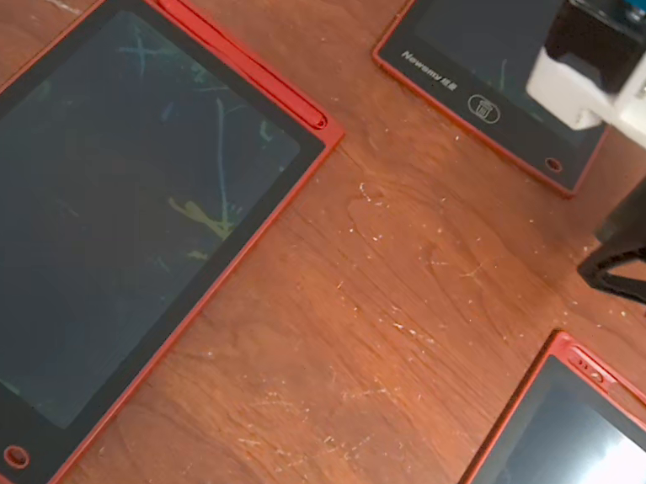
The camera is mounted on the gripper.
**Tell me how far into the scene pixel (x=76, y=199) sits, measured from the camera. Report lengths in cm. Reply in plain English.**
It's about 31.5 cm away.

**Ranking pixel (x=504, y=237) and pixel (x=620, y=35) by distance from the camera, which comes out farther? Reply in plain English.**
That's pixel (x=504, y=237).

**Let me check the distance from pixel (x=76, y=199) to pixel (x=620, y=35). Report lengths in cm. Reply in plain English.**
Looks like 26.1 cm.

**Could you estimate how far pixel (x=566, y=323) is from the camera, in cm? Reply in plain English.**
Its depth is about 29.4 cm.

**Roughly how far is pixel (x=559, y=210) from pixel (x=566, y=323) in the actual scene, in cm? Reply in plain English.**
My estimate is 6.2 cm.

**What distance separates pixel (x=559, y=210) from the camera, in cm? Reply in plain English.**
Roughly 31.0 cm.

**What's the range from the camera to pixel (x=247, y=474), in cm? Reply in plain English.**
It's roughly 28.2 cm from the lens.

**How far off is pixel (x=157, y=45) from whoever took this picture, in cm? Reply in plain English.**
33.4 cm from the camera.

